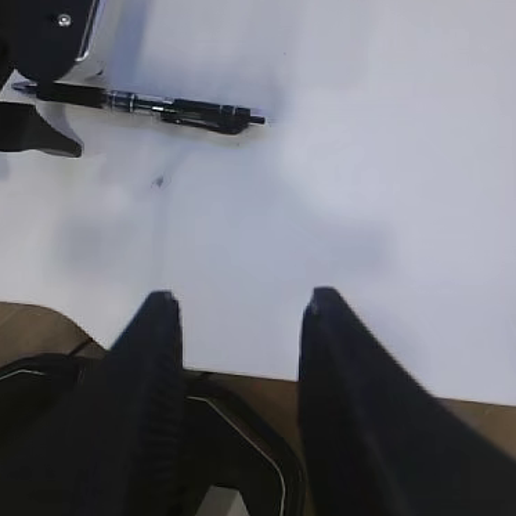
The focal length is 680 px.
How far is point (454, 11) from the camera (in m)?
0.381
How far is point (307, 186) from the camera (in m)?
0.367
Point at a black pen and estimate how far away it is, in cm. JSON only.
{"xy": [219, 118], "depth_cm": 37.2}
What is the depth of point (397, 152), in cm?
36.6
